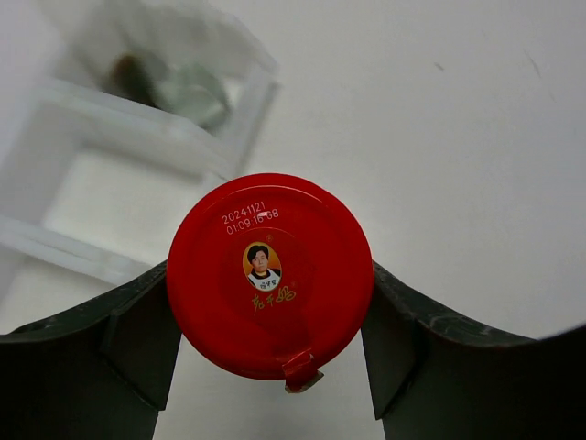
[request] Where in the image do you see a red-capped jar, and how far from the camera (in centimetres)? It may not be in the frame, in which case answer unknown.
[reply] column 265, row 229, 11.0 cm
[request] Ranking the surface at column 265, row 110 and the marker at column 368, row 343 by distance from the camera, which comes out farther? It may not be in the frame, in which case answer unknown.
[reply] unknown
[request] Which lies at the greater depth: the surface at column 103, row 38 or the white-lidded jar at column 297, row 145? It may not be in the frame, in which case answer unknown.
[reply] unknown
